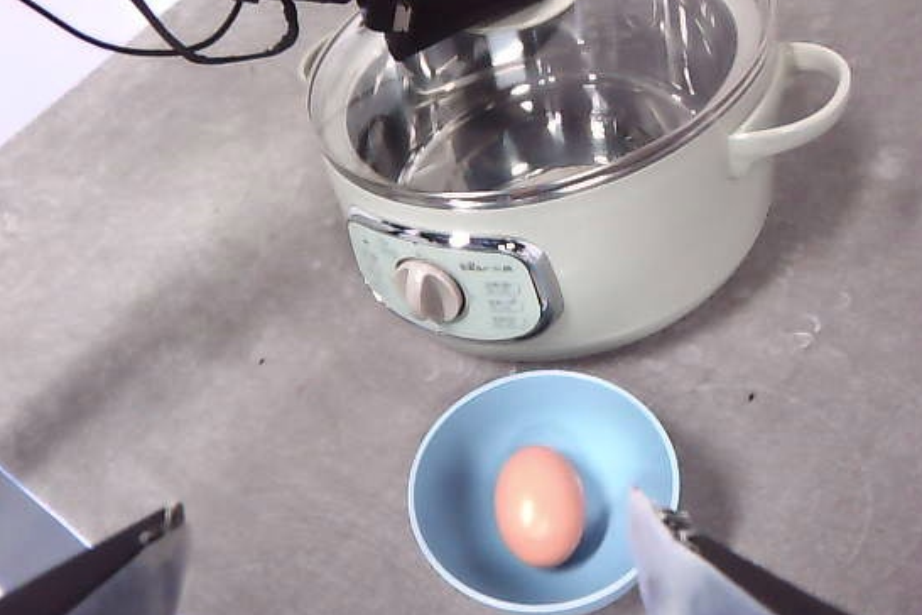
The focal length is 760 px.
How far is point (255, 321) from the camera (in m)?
0.537
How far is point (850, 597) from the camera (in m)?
0.329
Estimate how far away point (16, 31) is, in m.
1.283
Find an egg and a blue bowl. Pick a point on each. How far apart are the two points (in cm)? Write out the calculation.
Egg: pixel (539, 484), depth ≈ 35.9 cm
Blue bowl: pixel (576, 413), depth ≈ 38.1 cm
Gap across the image ≈ 3.9 cm
Depth gap = 38.1 - 35.9 = 2.2 cm
Distance = √(gap across the image² + depth gap²) = √(3.9² + 2.2²) = 4.5 cm
